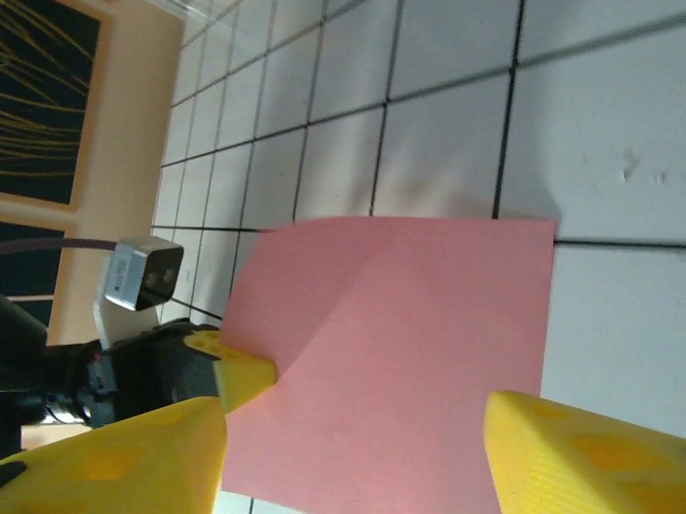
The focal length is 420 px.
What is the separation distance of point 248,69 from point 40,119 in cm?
38.5

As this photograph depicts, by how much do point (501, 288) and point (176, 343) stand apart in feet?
0.65

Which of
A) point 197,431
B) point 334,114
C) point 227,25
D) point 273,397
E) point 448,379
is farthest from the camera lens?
point 227,25

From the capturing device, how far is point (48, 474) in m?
0.06

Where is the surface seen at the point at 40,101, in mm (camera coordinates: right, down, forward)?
(-466, -247, 645)

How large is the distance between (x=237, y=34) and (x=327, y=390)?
1.541 feet

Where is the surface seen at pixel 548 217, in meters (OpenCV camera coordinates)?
(0.105, -0.022, 0.216)

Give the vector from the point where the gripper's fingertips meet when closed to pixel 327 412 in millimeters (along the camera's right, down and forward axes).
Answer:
(-12, 64, 182)

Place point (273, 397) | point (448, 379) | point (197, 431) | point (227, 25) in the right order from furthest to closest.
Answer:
point (227, 25) → point (273, 397) → point (448, 379) → point (197, 431)

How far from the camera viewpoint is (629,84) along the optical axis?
19.5cm

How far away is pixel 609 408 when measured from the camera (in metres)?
0.18

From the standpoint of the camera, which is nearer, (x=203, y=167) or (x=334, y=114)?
(x=334, y=114)

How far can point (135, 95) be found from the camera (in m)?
0.72

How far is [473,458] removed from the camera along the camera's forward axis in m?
0.23

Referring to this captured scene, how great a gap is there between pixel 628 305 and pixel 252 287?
0.22 m

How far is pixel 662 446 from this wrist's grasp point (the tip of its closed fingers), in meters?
0.06

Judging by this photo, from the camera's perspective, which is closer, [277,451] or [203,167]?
[277,451]

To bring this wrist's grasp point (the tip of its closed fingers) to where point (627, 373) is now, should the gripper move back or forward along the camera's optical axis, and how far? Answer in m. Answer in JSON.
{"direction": "forward", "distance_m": 0.089}

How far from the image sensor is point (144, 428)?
0.247ft

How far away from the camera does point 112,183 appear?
71.0 cm

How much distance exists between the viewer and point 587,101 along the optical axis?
208 millimetres

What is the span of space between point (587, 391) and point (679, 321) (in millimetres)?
48

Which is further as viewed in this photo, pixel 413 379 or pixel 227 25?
pixel 227 25

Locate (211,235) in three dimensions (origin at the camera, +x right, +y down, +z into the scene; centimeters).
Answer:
(-15.9, -3.2, 51.4)

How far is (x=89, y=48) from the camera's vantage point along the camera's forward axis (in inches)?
26.81

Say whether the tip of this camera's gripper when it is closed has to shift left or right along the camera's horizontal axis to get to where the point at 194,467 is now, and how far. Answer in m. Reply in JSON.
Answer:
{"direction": "left", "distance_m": 0.030}

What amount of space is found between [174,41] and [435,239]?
70.3cm
